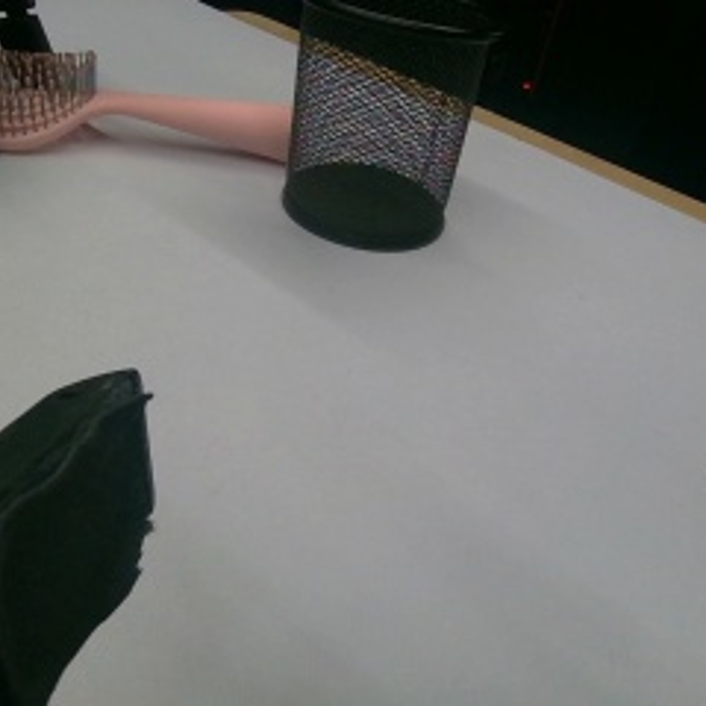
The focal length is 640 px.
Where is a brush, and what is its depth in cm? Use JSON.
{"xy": [54, 89], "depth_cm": 31.7}
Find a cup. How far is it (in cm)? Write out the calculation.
Location: (383, 125)
Edges: (292, 111), (467, 130)
Span in the image = sqrt((467 - 292)^2 + (130 - 111)^2) = 176 px
Actual span ≈ 7.9 cm
Distance = focal length * actual span / span in the image = 640 * 7.9 / 176 = 28.7 cm
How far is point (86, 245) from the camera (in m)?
0.26
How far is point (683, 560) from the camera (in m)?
0.19
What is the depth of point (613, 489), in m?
0.21
